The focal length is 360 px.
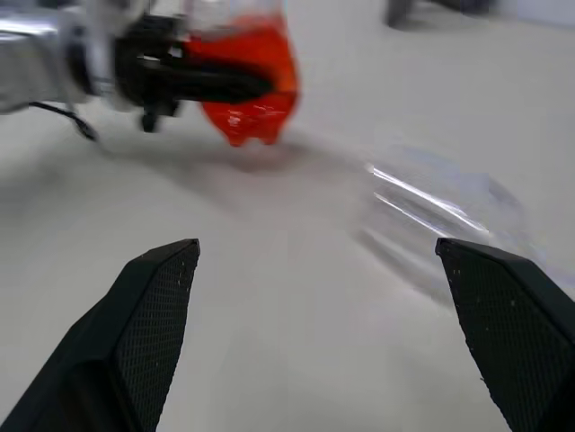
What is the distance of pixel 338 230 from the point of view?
25.3 cm

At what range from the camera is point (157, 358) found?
0.071 metres

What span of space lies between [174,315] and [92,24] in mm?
232

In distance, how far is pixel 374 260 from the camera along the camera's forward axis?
236mm

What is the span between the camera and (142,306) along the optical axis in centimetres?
6.5

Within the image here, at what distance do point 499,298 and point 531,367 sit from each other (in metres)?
0.014

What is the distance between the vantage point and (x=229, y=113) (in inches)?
10.68

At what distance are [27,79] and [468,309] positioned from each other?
0.294 metres

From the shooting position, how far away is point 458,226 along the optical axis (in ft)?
0.815

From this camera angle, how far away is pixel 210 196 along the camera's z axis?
0.282 m

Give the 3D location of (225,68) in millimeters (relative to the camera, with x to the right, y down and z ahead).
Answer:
(-38, -101, 238)

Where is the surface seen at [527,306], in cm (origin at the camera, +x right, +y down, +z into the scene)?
(4.7, 1.7, 6.6)

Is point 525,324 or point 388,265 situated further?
point 388,265

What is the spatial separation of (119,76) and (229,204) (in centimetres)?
11.9

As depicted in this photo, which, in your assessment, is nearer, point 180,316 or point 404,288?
point 180,316

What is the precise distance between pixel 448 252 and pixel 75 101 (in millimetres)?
283

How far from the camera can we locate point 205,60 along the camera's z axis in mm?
238

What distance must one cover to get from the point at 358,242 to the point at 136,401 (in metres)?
0.201

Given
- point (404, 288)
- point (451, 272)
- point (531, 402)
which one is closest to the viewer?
point (531, 402)

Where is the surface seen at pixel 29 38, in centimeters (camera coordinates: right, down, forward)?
(-16.6, -11.8, 22.8)

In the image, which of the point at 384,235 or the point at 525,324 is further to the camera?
the point at 384,235

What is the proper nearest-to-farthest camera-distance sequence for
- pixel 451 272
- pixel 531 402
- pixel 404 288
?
pixel 531 402 < pixel 451 272 < pixel 404 288

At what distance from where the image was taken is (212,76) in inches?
9.35
